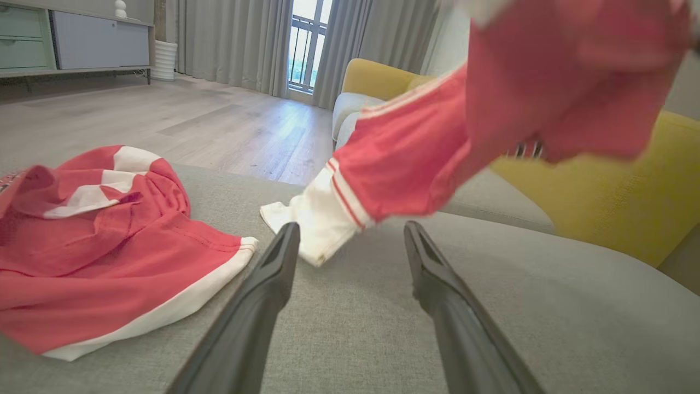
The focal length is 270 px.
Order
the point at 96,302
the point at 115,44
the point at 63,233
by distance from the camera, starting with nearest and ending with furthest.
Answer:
the point at 96,302, the point at 63,233, the point at 115,44

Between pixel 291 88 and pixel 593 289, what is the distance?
374.4 cm

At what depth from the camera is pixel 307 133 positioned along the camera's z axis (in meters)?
2.158

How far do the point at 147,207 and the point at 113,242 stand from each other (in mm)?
49

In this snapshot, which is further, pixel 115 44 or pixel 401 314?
pixel 115 44

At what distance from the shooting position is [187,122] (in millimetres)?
1689

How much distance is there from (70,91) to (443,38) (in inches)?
127.85

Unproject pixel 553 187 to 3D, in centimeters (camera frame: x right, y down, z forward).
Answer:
(60.6, -6.3, 78.7)

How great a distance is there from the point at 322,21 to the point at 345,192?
3.801 metres

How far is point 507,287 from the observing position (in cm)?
28.7

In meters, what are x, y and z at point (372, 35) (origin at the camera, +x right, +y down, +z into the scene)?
(0.268, -2.090, 3.199)

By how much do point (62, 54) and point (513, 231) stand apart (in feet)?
7.869

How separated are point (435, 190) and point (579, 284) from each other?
28.3 cm

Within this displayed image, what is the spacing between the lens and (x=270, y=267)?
0.265 ft

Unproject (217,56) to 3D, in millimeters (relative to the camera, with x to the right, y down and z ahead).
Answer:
(-1615, -1859, 3200)

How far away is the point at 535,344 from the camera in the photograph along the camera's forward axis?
0.742 ft

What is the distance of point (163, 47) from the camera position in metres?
2.450

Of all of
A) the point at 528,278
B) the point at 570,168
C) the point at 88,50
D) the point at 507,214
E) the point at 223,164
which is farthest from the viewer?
the point at 88,50

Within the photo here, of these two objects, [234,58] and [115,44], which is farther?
[234,58]

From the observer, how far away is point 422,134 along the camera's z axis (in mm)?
217

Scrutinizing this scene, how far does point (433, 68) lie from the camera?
2934 mm

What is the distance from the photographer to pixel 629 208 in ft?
2.033
